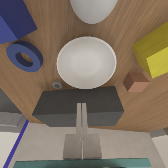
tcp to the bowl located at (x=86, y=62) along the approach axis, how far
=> Roughly 105 mm.
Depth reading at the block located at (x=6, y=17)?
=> The camera is 83 mm from the block located at (x=6, y=17).
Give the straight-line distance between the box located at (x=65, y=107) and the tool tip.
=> 111 mm from the fingertips.
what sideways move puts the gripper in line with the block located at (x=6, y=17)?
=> It's 81 mm to the left.
